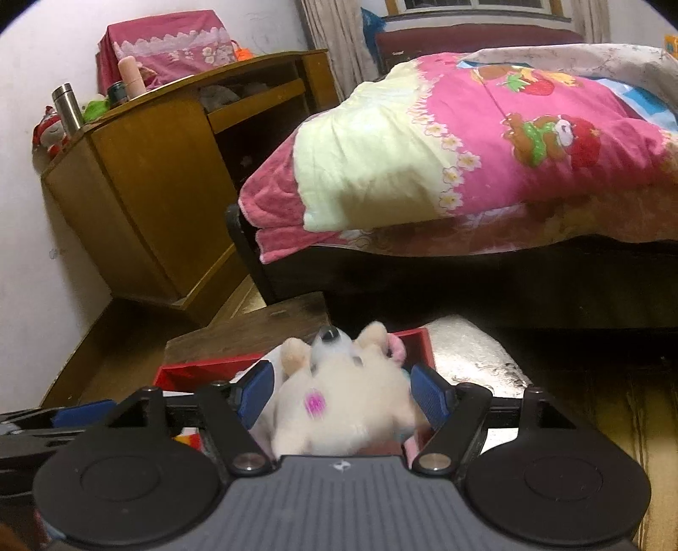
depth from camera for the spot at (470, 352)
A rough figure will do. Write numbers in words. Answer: Thirty centimetres.
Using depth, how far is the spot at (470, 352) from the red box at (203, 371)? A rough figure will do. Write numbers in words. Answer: Twenty-seven centimetres.
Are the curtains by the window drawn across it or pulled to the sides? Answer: The curtains are pulled to the sides of the window.
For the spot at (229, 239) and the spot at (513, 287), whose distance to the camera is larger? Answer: The spot at (229, 239).
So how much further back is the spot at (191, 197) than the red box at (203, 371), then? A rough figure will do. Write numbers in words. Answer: Forty-three centimetres.
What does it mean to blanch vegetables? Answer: Boil briefly, then cool in ice water
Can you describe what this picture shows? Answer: A gripper is near a plush toy in a red container on the floor of a bedroom, with a wooden desk and a bed with colourful bedding behind it.
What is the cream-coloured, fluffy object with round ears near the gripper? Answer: A stuffed toy animal
